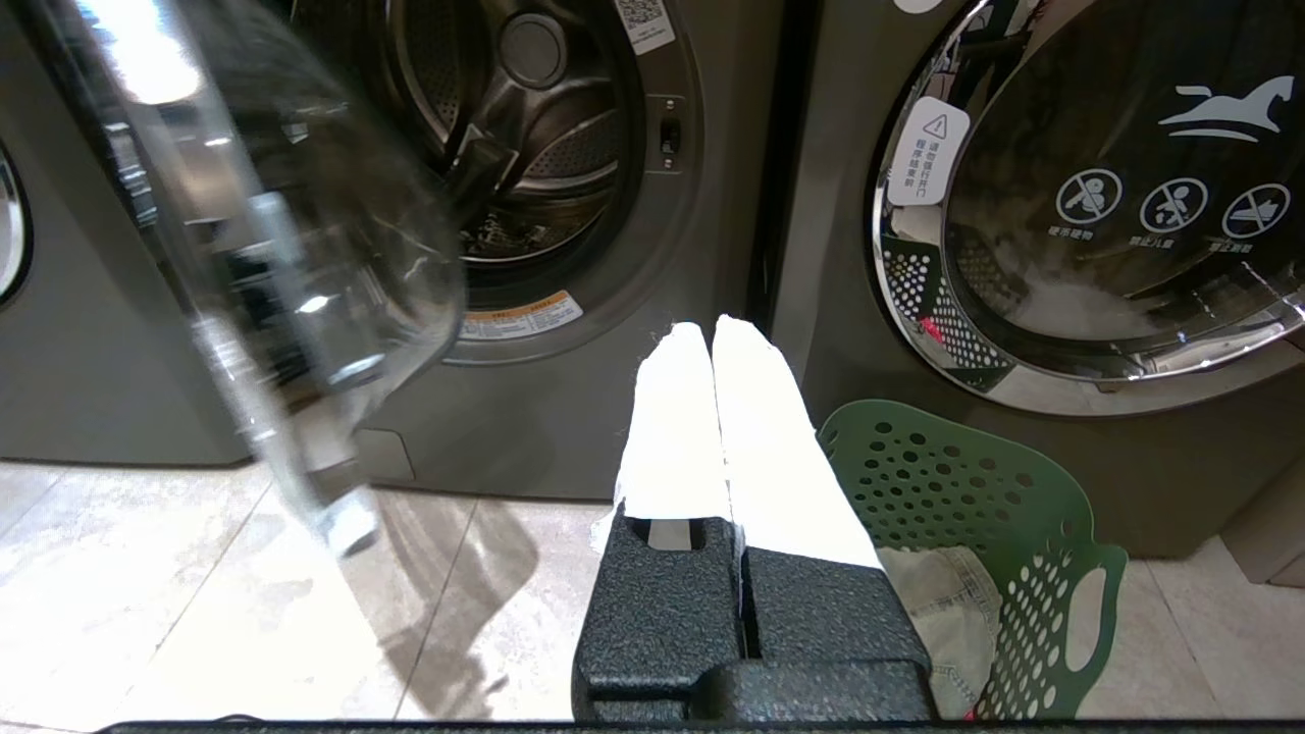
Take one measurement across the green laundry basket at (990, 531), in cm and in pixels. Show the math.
Physical size ≈ 31.9 cm
Opposite edges: (918, 410), (1086, 693)
Size in pixels = √((1086 - 918)² + (693 - 410)²) = 329 px
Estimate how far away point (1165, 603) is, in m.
0.928
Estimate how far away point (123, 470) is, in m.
1.090
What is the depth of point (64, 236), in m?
0.793
